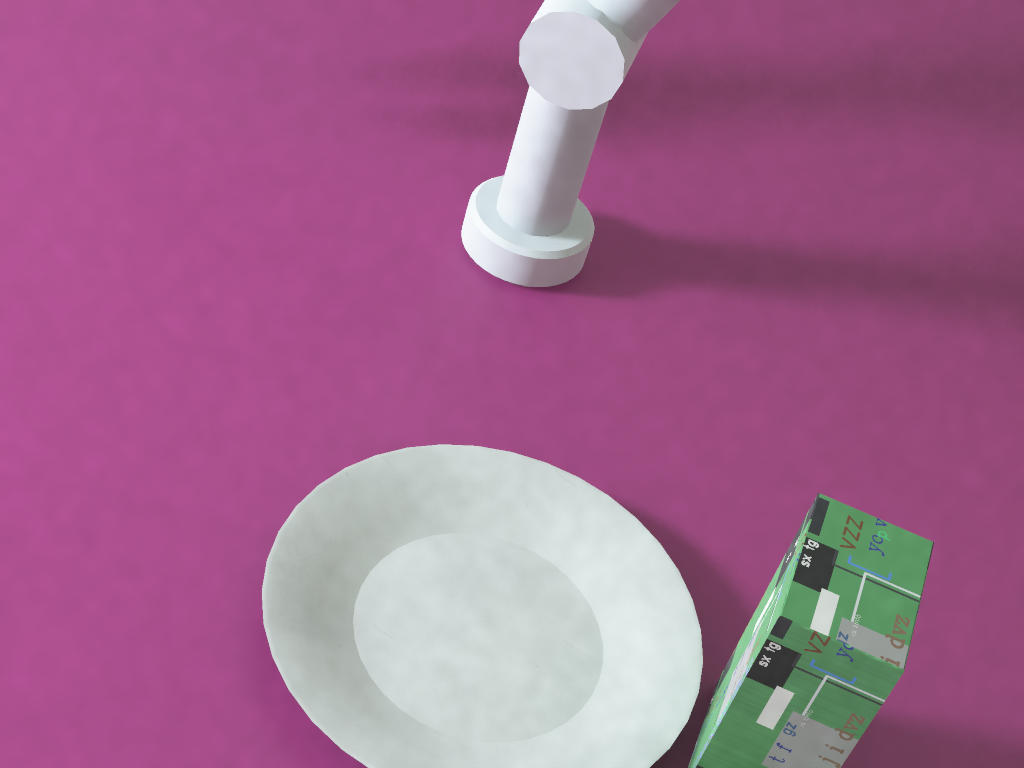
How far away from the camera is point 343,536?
3.264 feet

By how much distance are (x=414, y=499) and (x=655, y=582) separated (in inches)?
6.14

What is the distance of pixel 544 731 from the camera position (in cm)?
93.9

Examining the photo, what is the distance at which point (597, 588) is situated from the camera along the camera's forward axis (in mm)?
1018

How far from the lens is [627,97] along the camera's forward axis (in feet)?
4.650

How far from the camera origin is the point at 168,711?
35.38 inches

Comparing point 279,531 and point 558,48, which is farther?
point 558,48

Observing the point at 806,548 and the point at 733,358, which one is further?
the point at 733,358

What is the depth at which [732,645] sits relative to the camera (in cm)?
102.0

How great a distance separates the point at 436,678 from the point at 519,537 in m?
0.122

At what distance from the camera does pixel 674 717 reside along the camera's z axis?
3.095 ft

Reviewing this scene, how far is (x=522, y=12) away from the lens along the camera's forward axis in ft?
4.839

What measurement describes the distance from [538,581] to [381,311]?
0.812ft

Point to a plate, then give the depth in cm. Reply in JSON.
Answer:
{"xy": [480, 616], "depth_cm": 98.6}

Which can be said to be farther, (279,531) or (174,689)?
(279,531)

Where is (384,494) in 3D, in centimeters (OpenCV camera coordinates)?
(-7.8, 6.8, 102.1)

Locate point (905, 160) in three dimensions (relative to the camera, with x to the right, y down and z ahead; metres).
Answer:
(0.340, -0.193, 1.446)

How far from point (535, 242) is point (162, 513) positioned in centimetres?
35.1
